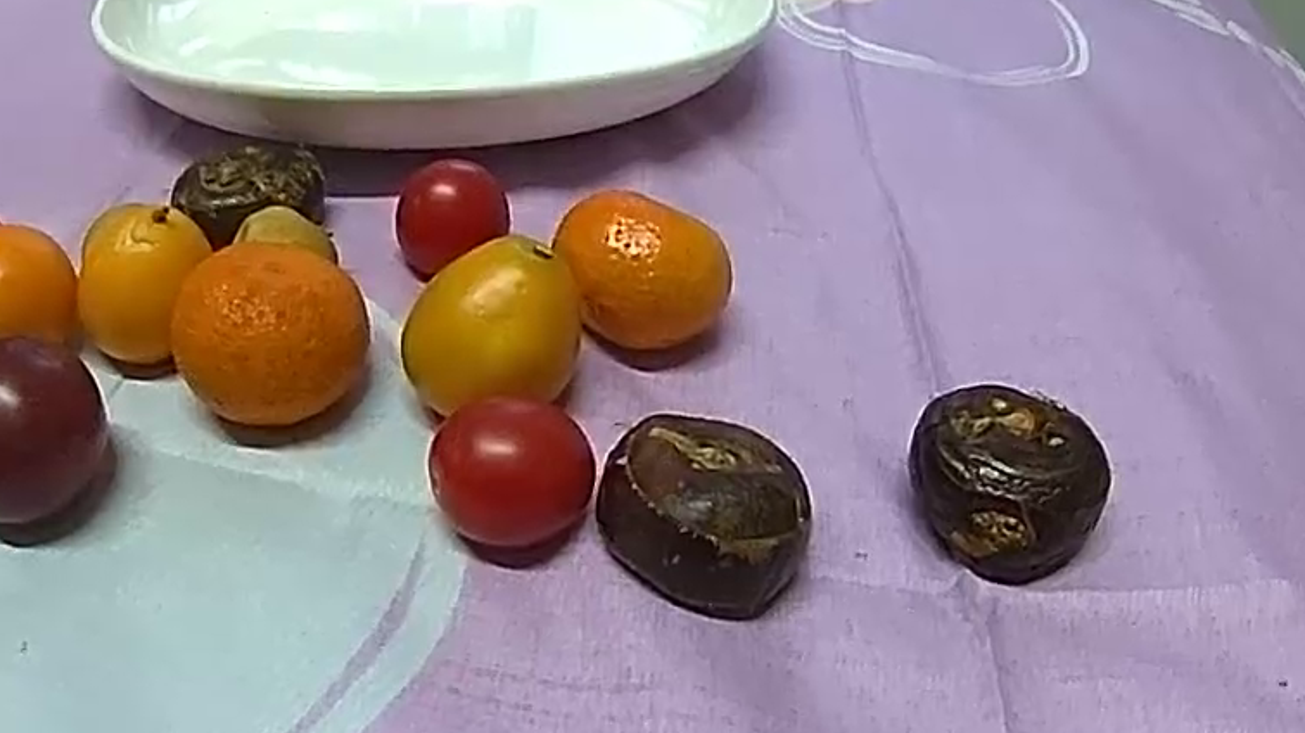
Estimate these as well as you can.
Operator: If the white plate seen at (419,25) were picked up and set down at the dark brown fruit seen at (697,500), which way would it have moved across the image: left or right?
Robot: right
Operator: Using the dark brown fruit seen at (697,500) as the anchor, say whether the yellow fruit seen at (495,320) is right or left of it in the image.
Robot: left
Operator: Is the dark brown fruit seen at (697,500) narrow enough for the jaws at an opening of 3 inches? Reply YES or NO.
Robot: YES
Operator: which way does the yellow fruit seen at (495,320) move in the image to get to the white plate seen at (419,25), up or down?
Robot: up
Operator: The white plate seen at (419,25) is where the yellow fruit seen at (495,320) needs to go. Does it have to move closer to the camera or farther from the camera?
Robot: farther
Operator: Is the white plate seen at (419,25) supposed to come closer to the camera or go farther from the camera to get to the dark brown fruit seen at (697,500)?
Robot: closer
